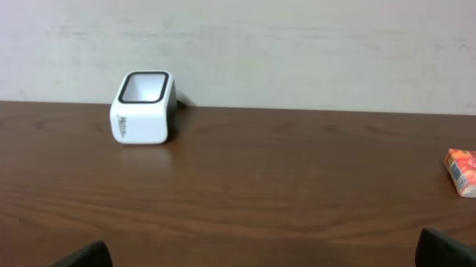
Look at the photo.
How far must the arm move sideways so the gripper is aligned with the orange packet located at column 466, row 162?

27.6 centimetres right.

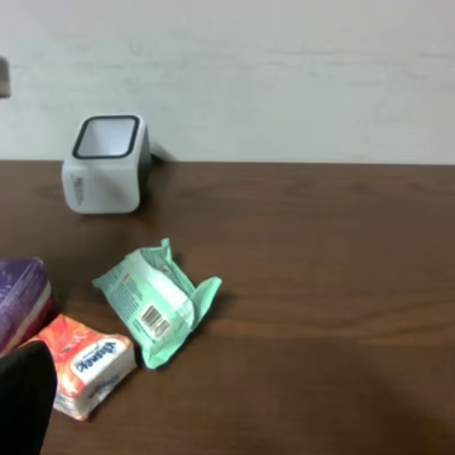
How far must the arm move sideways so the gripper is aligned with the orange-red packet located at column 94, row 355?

10.2 centimetres left.

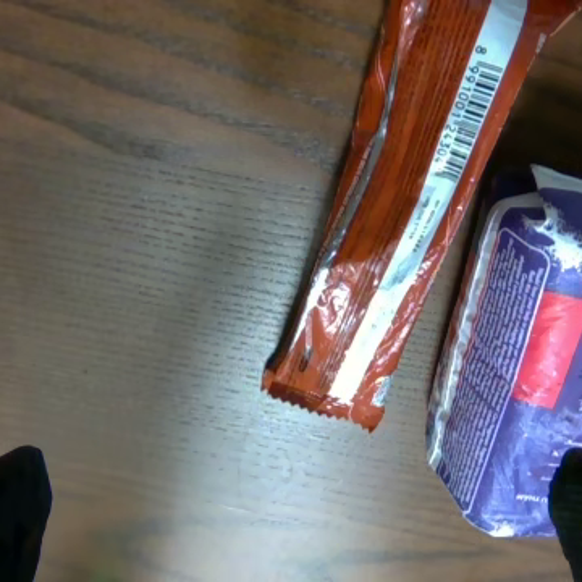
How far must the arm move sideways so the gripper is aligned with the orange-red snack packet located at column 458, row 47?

4.2 centimetres right.

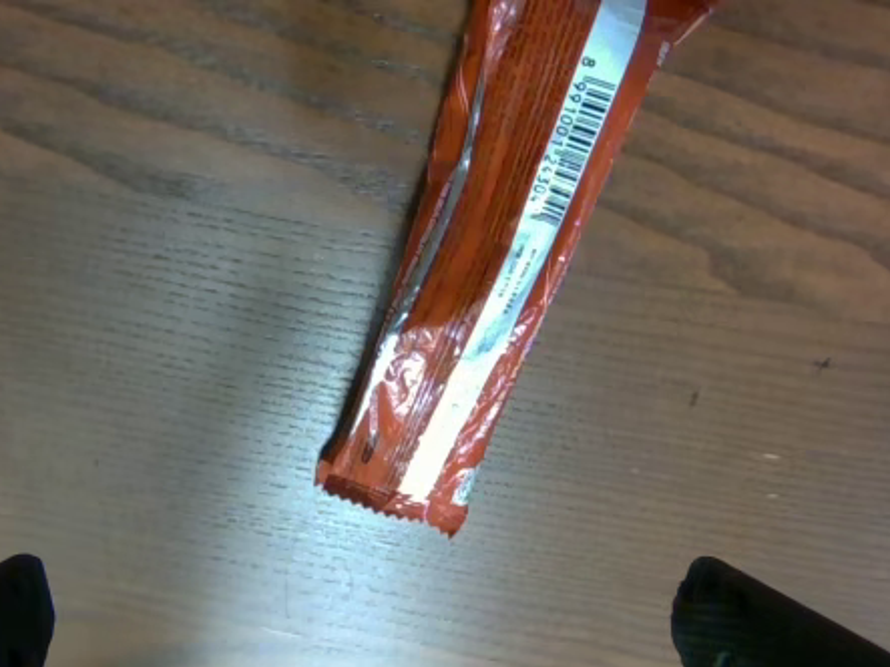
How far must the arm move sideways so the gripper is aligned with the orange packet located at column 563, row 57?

4.2 centimetres right.

